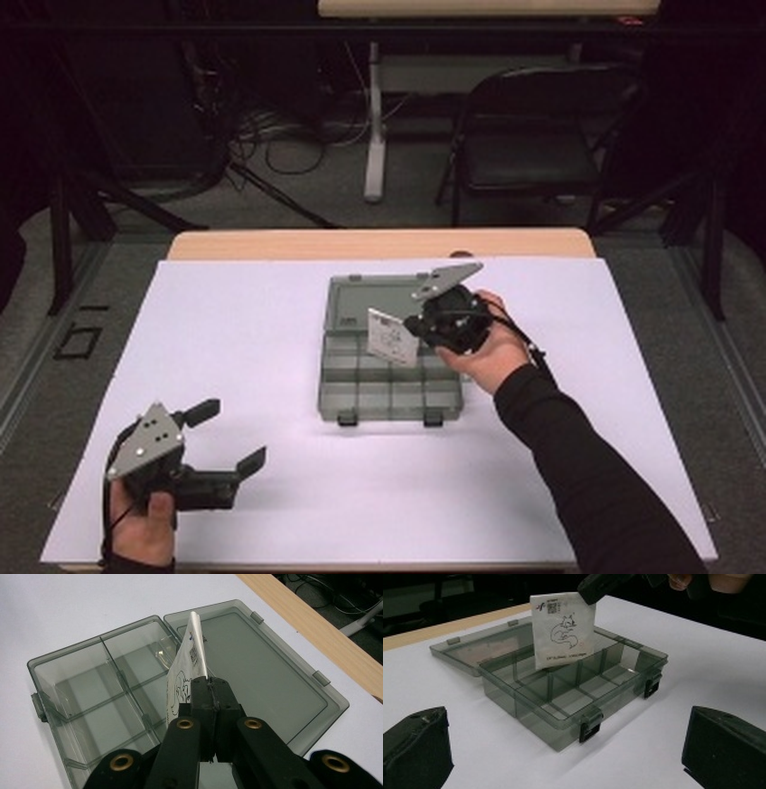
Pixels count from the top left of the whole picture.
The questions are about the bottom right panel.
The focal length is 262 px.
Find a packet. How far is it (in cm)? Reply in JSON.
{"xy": [564, 628], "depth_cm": 30.5}
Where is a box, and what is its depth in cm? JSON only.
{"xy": [566, 687], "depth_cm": 31.8}
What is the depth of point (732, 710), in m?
0.313
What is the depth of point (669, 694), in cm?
33.2
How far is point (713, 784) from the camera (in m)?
0.087
